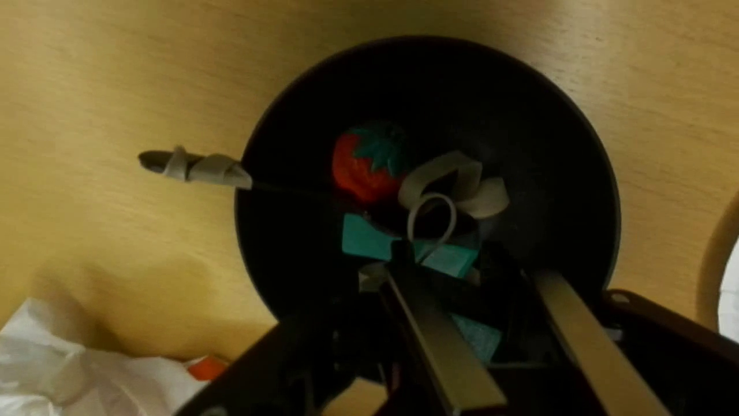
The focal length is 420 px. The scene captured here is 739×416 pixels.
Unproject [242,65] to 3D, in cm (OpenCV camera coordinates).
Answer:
(-7.3, -8.2, 24.1)

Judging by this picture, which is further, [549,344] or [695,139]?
[695,139]

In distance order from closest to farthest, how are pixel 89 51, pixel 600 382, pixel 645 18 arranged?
1. pixel 600 382
2. pixel 645 18
3. pixel 89 51

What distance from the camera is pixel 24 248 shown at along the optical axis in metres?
0.319

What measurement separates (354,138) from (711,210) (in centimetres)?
19.9

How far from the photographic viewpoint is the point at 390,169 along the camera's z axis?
204mm

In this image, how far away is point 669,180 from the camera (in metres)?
0.229

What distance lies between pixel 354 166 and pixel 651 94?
0.510ft

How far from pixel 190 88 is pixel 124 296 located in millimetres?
174

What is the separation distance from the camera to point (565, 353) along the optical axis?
0.305 feet

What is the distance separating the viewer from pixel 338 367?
0.379 feet

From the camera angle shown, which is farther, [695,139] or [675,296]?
[675,296]

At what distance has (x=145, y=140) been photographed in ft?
0.882

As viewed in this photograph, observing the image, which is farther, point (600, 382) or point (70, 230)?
point (70, 230)

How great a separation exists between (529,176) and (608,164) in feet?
0.186

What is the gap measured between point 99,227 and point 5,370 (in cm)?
10.4

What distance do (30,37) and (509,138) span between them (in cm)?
28.5

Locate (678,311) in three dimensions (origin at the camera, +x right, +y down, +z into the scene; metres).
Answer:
(0.185, 0.061, 0.256)

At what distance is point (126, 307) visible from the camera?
324 mm

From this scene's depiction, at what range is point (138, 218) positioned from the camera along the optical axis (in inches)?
11.50

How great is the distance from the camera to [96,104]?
0.868ft

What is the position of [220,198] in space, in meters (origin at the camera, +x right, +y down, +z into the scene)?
(-0.098, -0.008, 0.276)

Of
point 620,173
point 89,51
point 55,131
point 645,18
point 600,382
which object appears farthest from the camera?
point 55,131
